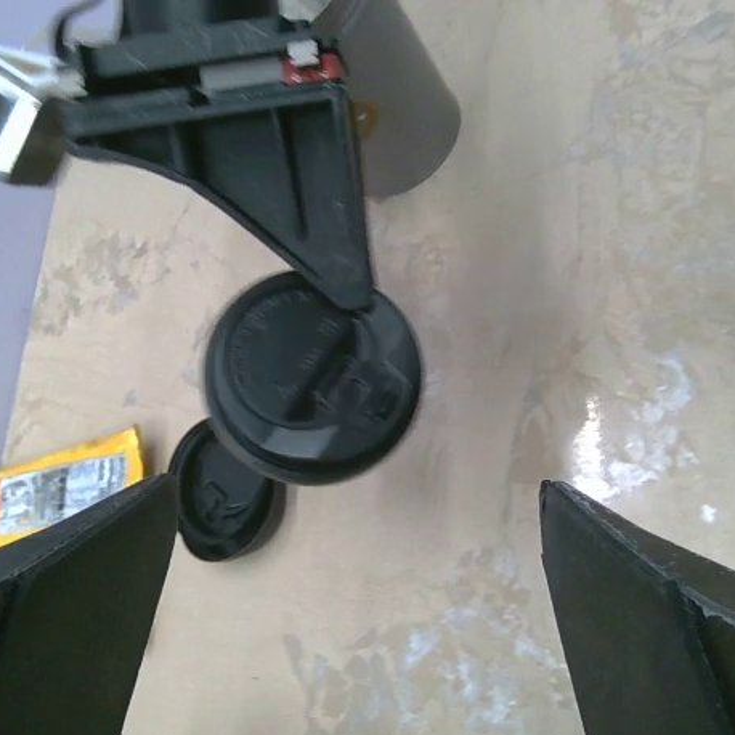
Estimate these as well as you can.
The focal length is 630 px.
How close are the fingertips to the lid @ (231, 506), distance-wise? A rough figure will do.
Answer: 32 centimetres
